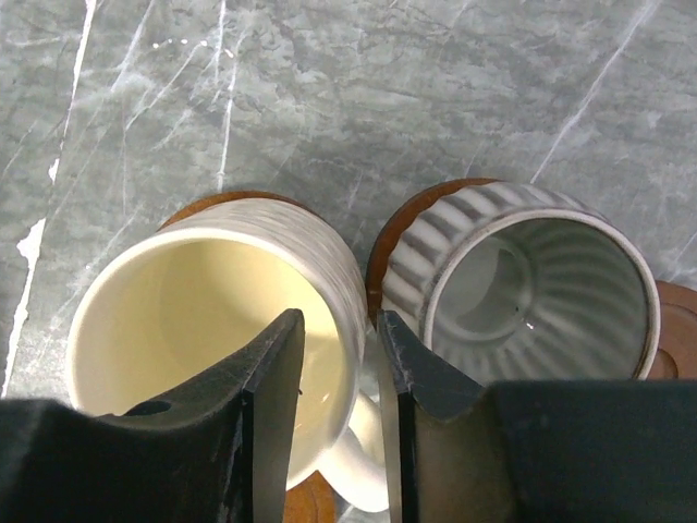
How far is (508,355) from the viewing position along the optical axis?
0.23 metres

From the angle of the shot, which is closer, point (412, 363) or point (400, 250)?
point (412, 363)

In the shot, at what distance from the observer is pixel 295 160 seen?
0.23 metres

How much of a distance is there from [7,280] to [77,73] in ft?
0.34

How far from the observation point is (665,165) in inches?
9.51

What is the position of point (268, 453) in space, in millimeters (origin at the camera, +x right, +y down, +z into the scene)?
(-16, 39, 96)

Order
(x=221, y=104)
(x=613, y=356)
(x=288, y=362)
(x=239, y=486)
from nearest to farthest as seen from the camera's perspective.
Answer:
(x=239, y=486) < (x=288, y=362) < (x=613, y=356) < (x=221, y=104)

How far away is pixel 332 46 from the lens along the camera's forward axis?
0.22 metres

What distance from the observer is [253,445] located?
8.3 cm

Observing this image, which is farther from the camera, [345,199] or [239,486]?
[345,199]

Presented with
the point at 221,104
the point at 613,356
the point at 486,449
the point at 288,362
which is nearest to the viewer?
the point at 486,449

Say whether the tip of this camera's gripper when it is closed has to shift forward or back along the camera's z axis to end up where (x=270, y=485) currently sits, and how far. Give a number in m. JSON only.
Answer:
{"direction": "back", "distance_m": 0.050}

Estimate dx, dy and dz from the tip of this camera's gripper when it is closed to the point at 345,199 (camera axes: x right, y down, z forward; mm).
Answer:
(1, -48, 85)

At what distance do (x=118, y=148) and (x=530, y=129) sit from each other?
201 mm

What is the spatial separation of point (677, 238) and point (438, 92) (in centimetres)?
15.2

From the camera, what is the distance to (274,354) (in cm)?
10.3

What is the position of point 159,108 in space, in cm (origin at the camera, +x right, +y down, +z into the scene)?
(-8.9, -7.2, 22.3)

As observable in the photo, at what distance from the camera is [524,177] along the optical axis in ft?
0.78

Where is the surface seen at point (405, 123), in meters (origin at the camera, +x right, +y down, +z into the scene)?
(0.028, -0.067, 0.230)

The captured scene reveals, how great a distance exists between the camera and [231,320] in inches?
8.42

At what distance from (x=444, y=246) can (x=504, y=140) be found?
10.3cm

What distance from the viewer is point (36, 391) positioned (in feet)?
0.79

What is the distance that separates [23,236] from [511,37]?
0.26 m

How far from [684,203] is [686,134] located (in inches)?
1.40

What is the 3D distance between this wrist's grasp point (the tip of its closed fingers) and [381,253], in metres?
0.09

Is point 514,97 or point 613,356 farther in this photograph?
point 514,97

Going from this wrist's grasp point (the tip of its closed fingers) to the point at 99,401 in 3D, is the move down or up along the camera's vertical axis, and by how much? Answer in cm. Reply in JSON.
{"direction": "down", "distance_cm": 2.6}
